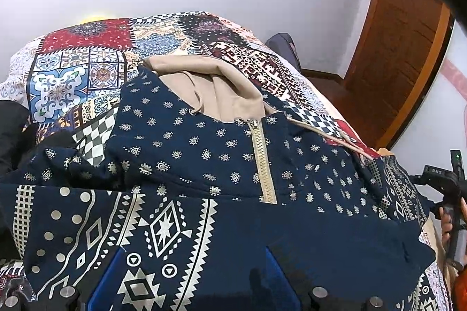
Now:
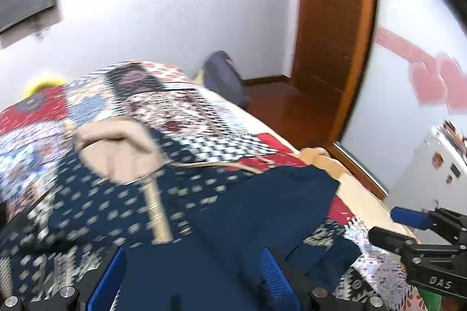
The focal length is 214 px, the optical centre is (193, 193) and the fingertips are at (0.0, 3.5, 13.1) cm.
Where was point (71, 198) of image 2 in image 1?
[146, 123]
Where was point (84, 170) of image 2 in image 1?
[166, 94]
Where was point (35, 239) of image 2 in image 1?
[84, 164]
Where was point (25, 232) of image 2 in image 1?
[66, 156]
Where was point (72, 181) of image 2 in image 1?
[148, 104]
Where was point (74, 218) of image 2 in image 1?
[148, 148]
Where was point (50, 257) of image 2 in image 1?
[102, 196]
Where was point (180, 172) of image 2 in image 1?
[286, 128]
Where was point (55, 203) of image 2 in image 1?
[118, 125]
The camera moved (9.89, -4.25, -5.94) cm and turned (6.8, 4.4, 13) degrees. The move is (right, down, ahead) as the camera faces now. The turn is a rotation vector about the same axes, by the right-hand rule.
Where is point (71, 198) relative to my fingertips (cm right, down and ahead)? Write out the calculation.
In image 1: (146, 123)
Lens distortion: too large to triangulate
Depth ≈ 28.1 cm
Right of the camera ≈ -18.0 cm
Down from the camera ≈ 0.8 cm
Offset = (right, down, depth) - fingertips = (-18.0, 0.8, 28.1) - (0.0, 3.5, 13.1) = (-18.0, -2.7, 15.0) cm
Would the fingertips close on that exact spot? no
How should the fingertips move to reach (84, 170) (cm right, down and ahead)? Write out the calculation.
In image 1: (166, 94)
Lens distortion: too large to triangulate
Depth ≈ 31.5 cm
Right of the camera ≈ -17.7 cm
Down from the camera ≈ -3.8 cm
Offset = (right, down, depth) - fingertips = (-17.7, -3.8, 31.5) - (0.0, 3.5, 13.1) = (-17.7, -7.3, 18.4) cm
Would the fingertips close on that exact spot? no
